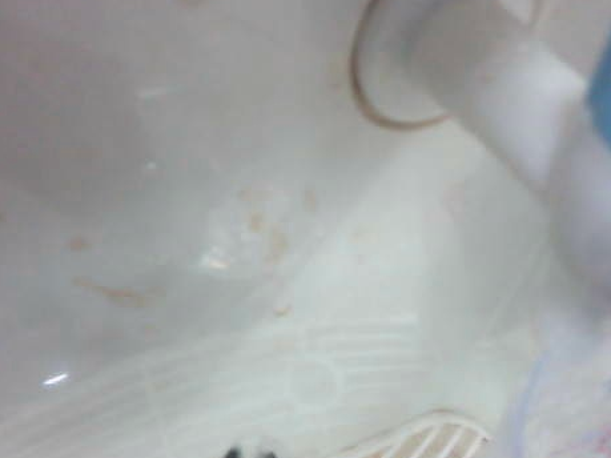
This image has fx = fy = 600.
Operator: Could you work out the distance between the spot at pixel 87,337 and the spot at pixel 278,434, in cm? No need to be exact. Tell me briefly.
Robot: Around 9 centimetres.
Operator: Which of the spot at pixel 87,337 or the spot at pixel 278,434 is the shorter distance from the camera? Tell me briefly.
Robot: the spot at pixel 87,337
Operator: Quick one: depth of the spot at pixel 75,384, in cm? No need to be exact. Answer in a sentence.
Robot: That's 11 centimetres.
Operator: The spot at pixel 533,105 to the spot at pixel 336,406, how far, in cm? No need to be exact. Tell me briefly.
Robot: Roughly 13 centimetres.
